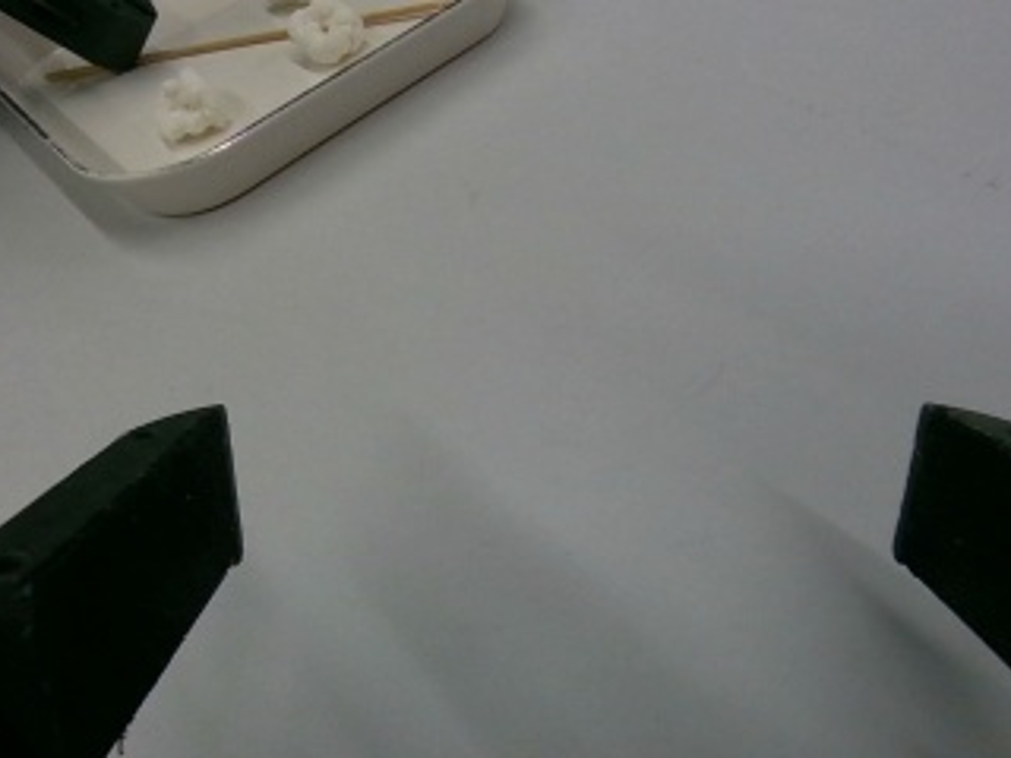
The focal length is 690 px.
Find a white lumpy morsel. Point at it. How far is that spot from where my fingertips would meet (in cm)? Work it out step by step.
Where the fingertips would meet: at (555, 418), depth: about 11.2 cm
White lumpy morsel: at (194, 115), depth: about 19.6 cm
Forward = object depth - fingertip depth = 19.6 - 11.2 = 8.4 cm
Right of the fingertips: about -9.7 cm
Down from the fingertips: about -8.2 cm
Distance = sqrt(forward^2 + right^2 + down^2) = sqrt(8.4^2 + (-9.7)^2 + (-8.2)^2) = 15.2 cm
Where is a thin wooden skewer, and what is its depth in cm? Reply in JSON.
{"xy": [86, 71], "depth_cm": 23.8}
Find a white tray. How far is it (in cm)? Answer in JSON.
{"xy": [295, 102], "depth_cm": 17.5}
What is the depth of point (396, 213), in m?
0.172
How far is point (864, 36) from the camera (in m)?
0.190
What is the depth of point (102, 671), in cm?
6.3
